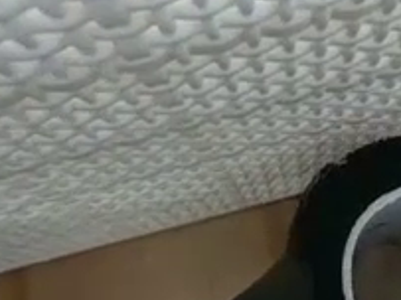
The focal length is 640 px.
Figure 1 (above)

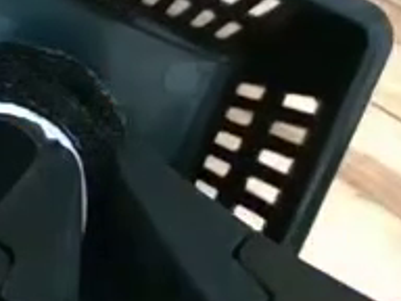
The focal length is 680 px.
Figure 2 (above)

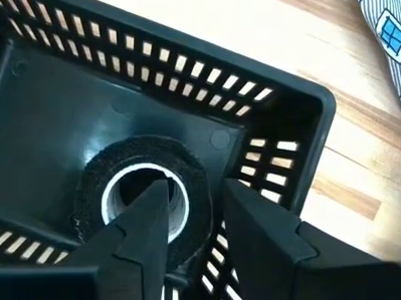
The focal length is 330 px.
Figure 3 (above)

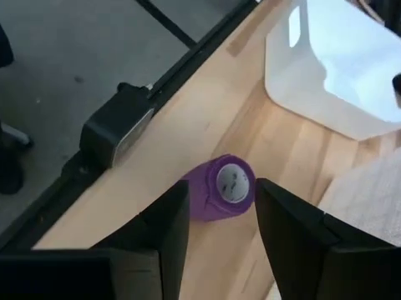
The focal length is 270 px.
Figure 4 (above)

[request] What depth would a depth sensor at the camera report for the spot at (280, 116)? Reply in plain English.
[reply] The distance between the camera and the spot at (280, 116) comes out to 32.4 centimeters.
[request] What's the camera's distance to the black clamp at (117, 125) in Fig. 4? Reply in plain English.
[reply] The black clamp at (117, 125) in Fig. 4 appears at a camera distance of 17.3 centimeters.
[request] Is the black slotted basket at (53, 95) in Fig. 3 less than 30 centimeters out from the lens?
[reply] Yes
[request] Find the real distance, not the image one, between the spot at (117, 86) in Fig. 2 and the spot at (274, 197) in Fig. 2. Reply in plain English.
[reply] The segment joining the spot at (117, 86) in Fig. 2 and the spot at (274, 197) in Fig. 2 has a length of 5.2 centimeters.
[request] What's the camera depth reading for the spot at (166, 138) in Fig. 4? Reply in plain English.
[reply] The distance between the camera and the spot at (166, 138) in Fig. 4 comes out to 24.7 centimeters.
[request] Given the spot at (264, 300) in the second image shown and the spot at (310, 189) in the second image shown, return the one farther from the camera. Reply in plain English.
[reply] For the spot at (264, 300) in the second image shown versus the spot at (310, 189) in the second image shown, the deeper object is the spot at (310, 189) in the second image shown.
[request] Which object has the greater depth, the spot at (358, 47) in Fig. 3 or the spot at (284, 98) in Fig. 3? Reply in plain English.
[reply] When the spot at (358, 47) in Fig. 3 and the spot at (284, 98) in Fig. 3 are compared by camera distance, the farther is the spot at (358, 47) in Fig. 3.
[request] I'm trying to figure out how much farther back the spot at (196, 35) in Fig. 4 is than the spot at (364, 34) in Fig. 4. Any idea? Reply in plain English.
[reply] The spot at (196, 35) in Fig. 4 is farther from the camera than the spot at (364, 34) in Fig. 4 by 110.2 centimeters.
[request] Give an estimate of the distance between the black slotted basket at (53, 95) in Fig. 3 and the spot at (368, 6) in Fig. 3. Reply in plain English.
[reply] A straight line from the black slotted basket at (53, 95) in Fig. 3 to the spot at (368, 6) in Fig. 3 would be 16.4 centimeters long.
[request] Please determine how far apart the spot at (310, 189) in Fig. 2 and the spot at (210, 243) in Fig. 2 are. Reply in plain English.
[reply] distance from the spot at (310, 189) in Fig. 2 to the spot at (210, 243) in Fig. 2 is roughly 7.8 centimeters
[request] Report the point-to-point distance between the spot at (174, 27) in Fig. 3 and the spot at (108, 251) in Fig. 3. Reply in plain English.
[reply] The spot at (174, 27) in Fig. 3 and the spot at (108, 251) in Fig. 3 sit about 13.4 centimeters from each other.
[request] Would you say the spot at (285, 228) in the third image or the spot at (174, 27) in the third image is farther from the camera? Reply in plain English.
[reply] Between the spot at (285, 228) in the third image and the spot at (174, 27) in the third image, the more distant from the lens is the spot at (174, 27) in the third image.
